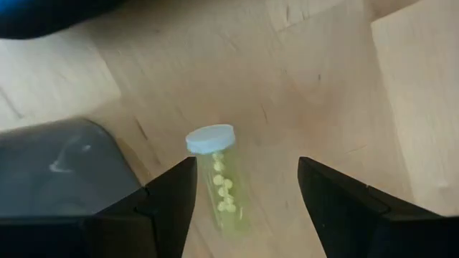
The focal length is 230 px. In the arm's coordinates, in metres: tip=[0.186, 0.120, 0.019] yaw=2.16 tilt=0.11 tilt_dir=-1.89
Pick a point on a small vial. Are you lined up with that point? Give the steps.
Small vial: pixel (218, 175)
Where the gripper would land: (249, 142)
Error right in the picture ≈ -0.019 m
Error up in the picture ≈ -0.022 m
Picture right, in the arm's axes = (cos(yaw), sin(yaw)) = (cos(2.16), sin(2.16)) = (-0.556, 0.831)
Picture up, in the arm's axes = (-sin(yaw), cos(yaw)) = (-0.831, -0.556)
Move = error right × picture right + error up × picture up = -0.019 × (-0.556, 0.831) + (-0.022) × (-0.831, -0.556) = (0.029, -0.004) m
New position = tip + move = (0.186, 0.120) + (0.029, -0.004) = (0.215, 0.116) m
Length of the move = √(0.029² + (-0.004)²) = 0.029 m
Lined up (within 0.02 m)? 0.029 ≥ 0.02, so no
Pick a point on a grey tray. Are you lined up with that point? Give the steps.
Grey tray: pixel (58, 172)
Where the gripper would land: (249, 142)
Error right in the picture ≈ -0.119 m
Error up in the picture ≈ -0.020 m
Picture right, in the arm's axes = (cos(yaw), sin(yaw)) = (cos(2.16), sin(2.16)) = (-0.556, 0.831)
Picture up, in the arm's axes = (-sin(yaw), cos(yaw)) = (-0.831, -0.556)
Move = error right × picture right + error up × picture up = -0.119 × (-0.556, 0.831) + (-0.020) × (-0.831, -0.556) = (0.083, -0.088) m
New position = tip + move = (0.186, 0.120) + (0.083, -0.088) = (0.269, 0.032) m
Length of the move = √(0.083² + (-0.088)²) = 0.121 m
Lined up (within 0.02 m)? 0.121 ≥ 0.02, so no
